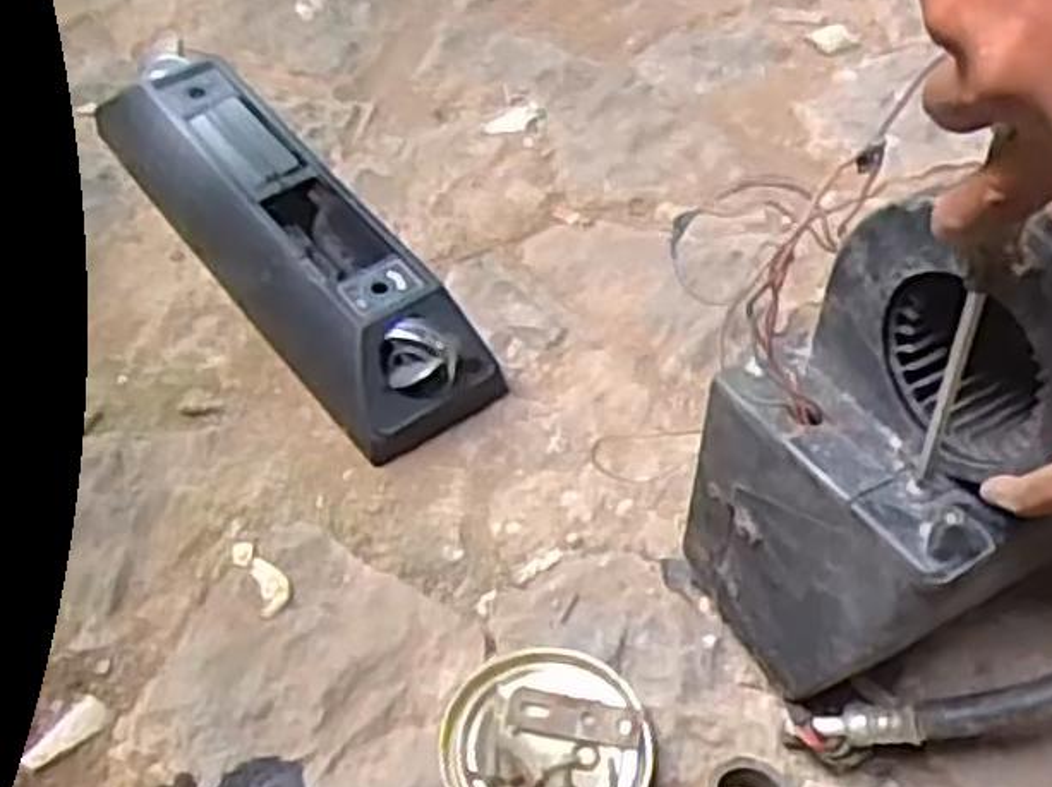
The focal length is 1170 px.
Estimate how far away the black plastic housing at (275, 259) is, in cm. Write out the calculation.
Edge pixels: (147, 68), (450, 426)
Physical span ≈ 32.4 cm
Span in pixels = √((450 - 147)² + (426 - 68)²) = 469 px
Distance from the camera = focal length · physical span / span in pixels = 1170 · 32.4 / 469 = 80.8 cm
